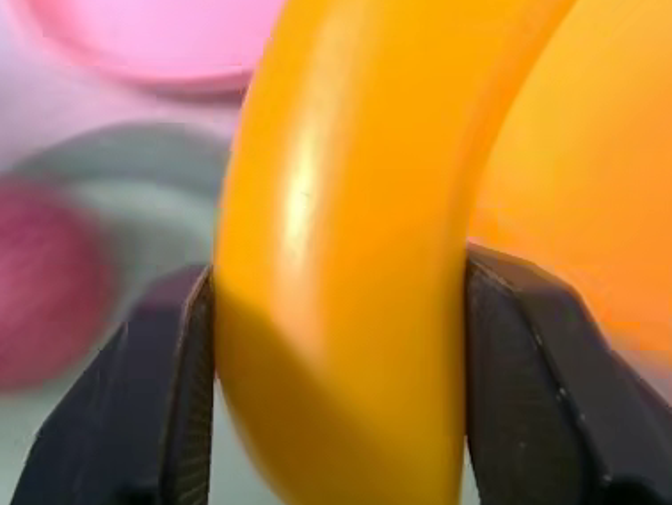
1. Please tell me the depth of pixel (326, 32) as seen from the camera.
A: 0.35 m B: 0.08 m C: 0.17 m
B
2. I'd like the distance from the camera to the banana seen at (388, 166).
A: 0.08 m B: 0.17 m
A
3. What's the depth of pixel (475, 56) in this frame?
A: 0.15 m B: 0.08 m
B
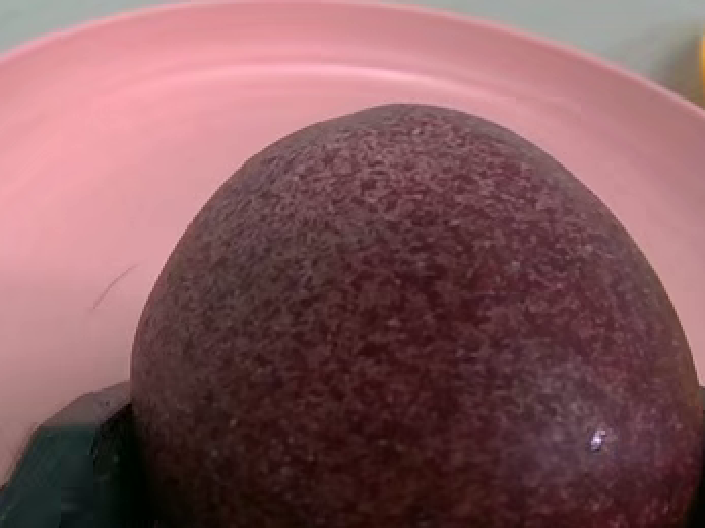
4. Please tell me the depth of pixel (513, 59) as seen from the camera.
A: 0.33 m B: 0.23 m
B
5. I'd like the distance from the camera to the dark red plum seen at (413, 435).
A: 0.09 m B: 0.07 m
B
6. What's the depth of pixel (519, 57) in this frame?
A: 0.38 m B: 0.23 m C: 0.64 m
B
